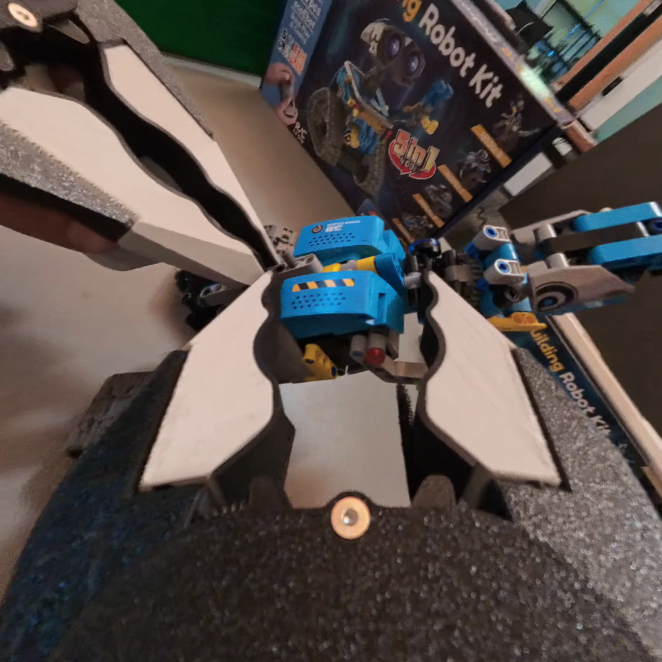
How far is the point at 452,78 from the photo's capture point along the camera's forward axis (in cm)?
27.7

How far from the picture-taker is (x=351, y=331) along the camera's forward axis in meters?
0.142

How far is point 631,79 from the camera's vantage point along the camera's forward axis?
227.3 cm

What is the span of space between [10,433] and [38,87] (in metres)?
0.161

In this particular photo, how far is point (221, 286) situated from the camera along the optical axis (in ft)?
0.584

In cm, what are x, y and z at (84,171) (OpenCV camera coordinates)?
(-7.2, -4.8, 10.0)

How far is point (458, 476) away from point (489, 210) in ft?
1.307

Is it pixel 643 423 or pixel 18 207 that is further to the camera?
pixel 643 423

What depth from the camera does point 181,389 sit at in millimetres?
83

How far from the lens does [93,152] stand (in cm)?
10.3

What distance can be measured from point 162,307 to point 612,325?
1.216ft

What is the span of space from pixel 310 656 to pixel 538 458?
0.049m

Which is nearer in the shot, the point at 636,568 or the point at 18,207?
the point at 636,568

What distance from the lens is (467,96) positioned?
0.276 metres

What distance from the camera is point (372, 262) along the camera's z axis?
0.144m

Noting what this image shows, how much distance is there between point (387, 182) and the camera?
37.5 cm

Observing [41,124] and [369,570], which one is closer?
[369,570]

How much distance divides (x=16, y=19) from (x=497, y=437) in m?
0.165

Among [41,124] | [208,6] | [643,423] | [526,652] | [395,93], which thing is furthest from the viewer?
[208,6]

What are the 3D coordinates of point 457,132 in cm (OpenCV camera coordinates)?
(12.3, -19.4, 29.6)

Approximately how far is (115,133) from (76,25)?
1.48 inches

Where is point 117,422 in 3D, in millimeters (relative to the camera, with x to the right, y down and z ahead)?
(-46, 19, 76)

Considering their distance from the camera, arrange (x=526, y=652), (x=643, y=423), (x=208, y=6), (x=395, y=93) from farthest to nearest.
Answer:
(x=208, y=6) > (x=395, y=93) > (x=643, y=423) > (x=526, y=652)
